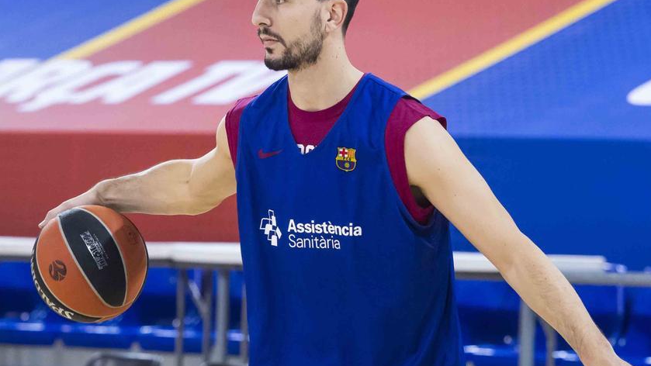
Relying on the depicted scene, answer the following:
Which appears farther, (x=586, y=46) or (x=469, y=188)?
(x=586, y=46)

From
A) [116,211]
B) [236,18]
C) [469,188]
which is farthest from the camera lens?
[236,18]

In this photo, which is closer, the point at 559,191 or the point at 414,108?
the point at 414,108

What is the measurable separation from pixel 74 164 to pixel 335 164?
10.1 metres

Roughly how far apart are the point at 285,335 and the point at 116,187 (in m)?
1.09

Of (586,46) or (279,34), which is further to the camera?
(586,46)

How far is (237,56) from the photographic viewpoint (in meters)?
15.0

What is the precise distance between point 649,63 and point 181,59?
336 centimetres

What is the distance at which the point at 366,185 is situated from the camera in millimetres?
4608

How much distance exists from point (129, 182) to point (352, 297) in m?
1.17

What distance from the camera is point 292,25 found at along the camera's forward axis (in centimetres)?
462

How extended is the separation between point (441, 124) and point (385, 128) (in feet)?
0.41

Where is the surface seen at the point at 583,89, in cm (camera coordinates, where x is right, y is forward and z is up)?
(138, 1329, 50)

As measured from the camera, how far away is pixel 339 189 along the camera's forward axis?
464cm

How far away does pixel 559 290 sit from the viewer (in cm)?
426

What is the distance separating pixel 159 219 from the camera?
48.3 ft

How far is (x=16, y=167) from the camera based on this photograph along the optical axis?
590 inches

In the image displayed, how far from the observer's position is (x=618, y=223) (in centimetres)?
1274

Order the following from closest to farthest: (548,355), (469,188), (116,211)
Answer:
(469,188), (116,211), (548,355)

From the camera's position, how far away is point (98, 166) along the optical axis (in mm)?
14541

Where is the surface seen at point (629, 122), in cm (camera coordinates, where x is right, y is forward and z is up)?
(155, 1273, 31)

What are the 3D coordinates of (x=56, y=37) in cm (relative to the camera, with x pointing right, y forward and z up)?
(-174, 1612, 94)

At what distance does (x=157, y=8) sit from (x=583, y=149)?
4121mm
